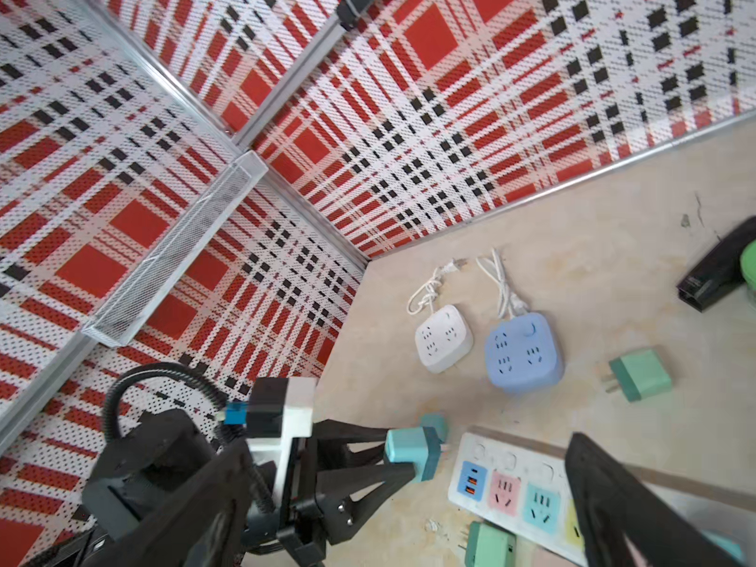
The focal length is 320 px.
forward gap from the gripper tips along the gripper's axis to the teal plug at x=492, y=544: 119 millimeters.
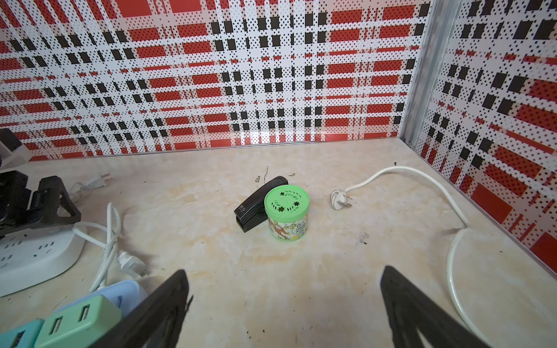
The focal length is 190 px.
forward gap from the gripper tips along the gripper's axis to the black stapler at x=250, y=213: 184 millimeters.
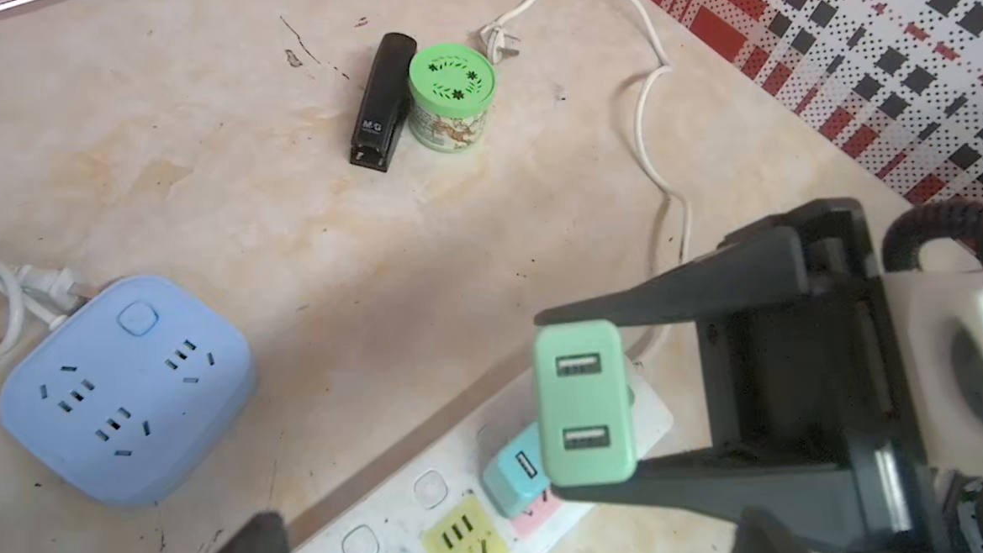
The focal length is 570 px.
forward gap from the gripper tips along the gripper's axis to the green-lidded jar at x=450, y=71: 385 millimeters.
